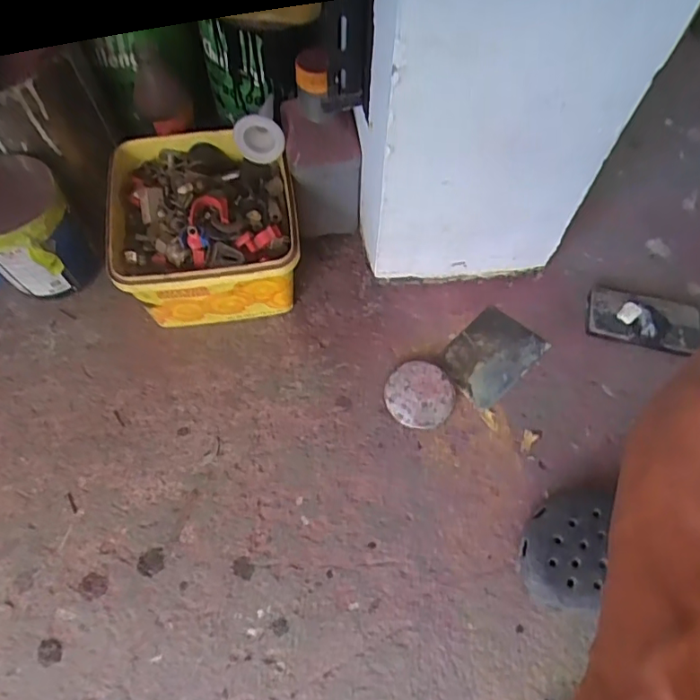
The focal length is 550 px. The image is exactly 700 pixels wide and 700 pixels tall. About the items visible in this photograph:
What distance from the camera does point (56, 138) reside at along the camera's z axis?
0.633 meters

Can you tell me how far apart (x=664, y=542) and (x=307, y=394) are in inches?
16.00

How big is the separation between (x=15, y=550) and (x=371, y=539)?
1.190ft

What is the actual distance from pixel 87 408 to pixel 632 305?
0.646m

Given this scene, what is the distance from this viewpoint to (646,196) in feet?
2.451

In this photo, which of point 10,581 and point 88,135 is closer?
point 10,581

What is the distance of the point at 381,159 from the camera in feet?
1.669

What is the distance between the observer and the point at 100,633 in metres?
0.528

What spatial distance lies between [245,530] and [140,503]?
11.5 centimetres

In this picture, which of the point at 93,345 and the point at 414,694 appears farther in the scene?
the point at 93,345

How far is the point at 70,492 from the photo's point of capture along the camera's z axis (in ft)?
1.916

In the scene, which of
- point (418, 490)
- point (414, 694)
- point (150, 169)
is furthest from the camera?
point (150, 169)

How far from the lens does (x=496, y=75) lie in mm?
355

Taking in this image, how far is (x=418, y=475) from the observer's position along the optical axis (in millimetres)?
593

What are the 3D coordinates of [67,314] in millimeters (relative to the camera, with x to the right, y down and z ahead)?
(-346, -43, 674)

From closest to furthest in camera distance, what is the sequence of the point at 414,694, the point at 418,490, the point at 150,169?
the point at 414,694 < the point at 418,490 < the point at 150,169

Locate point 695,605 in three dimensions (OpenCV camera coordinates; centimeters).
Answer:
(16.1, 11.8, 25.6)

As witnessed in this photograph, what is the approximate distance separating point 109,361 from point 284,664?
382mm

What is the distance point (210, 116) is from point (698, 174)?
27.44 inches

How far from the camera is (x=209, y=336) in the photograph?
2.172 feet

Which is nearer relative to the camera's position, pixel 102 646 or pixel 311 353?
pixel 102 646

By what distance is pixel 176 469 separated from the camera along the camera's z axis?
59.1 centimetres

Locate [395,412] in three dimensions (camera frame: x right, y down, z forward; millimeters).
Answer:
(50, 69, 609)
